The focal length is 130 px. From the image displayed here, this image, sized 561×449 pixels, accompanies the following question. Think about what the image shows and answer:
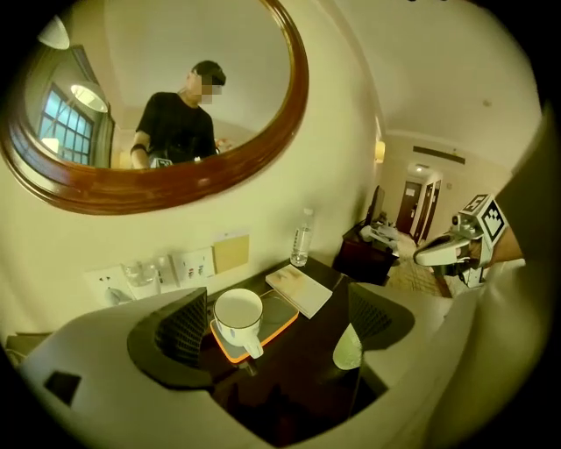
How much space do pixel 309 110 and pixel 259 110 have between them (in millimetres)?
248

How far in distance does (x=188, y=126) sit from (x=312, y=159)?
16.69 inches

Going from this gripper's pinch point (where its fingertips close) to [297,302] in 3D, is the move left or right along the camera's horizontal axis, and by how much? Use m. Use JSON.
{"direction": "right", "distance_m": 0.049}

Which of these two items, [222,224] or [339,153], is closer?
[222,224]

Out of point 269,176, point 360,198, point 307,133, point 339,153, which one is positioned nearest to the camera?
point 269,176

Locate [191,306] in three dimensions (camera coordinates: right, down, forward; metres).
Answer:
(-0.061, 0.061, 0.077)

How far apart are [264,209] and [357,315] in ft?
1.07

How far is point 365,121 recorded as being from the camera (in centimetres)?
94.8

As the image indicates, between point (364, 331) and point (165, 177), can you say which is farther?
point (165, 177)

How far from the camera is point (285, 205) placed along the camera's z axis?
0.43 m

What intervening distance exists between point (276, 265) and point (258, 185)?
12.12 inches

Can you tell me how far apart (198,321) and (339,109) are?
0.91 m

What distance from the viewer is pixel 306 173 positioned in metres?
0.47

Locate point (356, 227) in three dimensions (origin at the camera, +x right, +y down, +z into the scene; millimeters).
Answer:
(937, 64, 1399)

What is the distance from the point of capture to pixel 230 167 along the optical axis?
24.4 centimetres

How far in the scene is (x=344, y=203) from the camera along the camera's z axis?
2.951 ft

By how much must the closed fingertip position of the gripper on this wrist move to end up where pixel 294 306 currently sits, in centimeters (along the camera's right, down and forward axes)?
(4.0, 15.7, 18.5)

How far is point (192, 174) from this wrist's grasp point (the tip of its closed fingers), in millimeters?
223

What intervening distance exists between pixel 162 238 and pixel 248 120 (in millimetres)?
306

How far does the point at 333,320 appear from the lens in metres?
0.27

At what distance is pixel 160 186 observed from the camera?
0.553ft

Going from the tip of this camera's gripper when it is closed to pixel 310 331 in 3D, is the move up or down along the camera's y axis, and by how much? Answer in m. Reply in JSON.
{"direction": "down", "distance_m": 0.194}

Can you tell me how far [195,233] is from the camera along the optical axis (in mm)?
254

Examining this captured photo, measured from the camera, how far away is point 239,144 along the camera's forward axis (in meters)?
0.25

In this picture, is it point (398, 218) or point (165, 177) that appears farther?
point (398, 218)

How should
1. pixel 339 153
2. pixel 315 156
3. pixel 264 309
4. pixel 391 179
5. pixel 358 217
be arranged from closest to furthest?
pixel 264 309 → pixel 315 156 → pixel 339 153 → pixel 358 217 → pixel 391 179

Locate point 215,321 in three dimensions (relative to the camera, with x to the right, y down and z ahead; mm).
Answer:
(-125, 206, 222)
